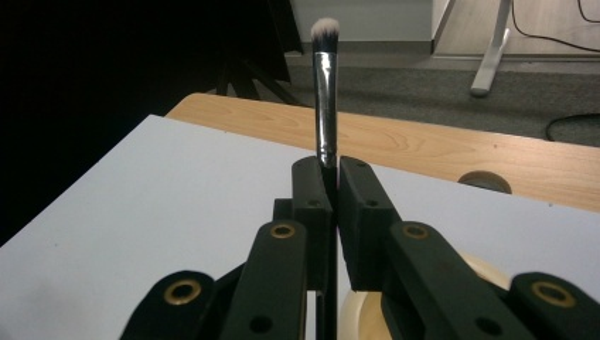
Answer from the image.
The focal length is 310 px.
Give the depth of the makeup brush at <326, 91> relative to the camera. 10 cm.
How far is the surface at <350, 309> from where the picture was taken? 16 cm.
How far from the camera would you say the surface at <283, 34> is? 184 cm.
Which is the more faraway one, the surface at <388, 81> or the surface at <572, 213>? The surface at <388, 81>.
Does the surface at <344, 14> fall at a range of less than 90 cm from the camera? No.
